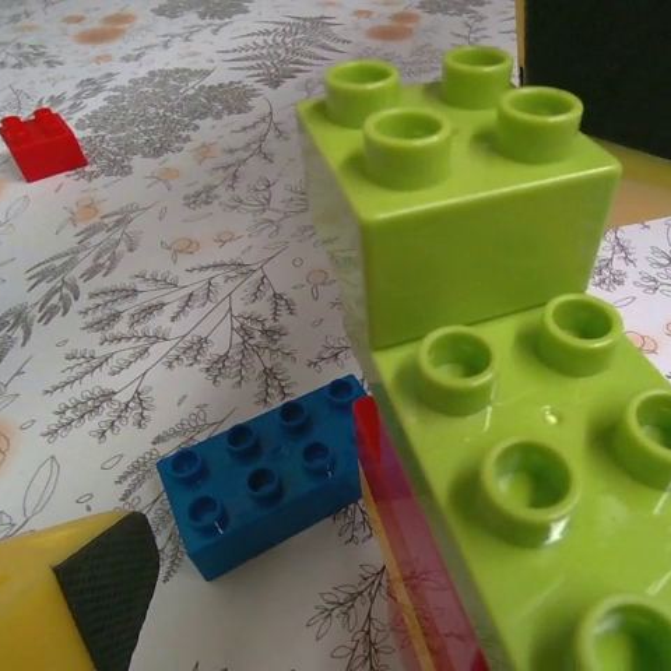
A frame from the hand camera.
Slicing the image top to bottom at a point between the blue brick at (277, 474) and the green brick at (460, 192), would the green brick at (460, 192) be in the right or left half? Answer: right
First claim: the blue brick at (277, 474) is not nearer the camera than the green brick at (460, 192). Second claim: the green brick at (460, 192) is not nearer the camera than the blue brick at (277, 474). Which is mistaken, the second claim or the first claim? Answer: the second claim
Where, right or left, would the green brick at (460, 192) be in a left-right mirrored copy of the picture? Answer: left
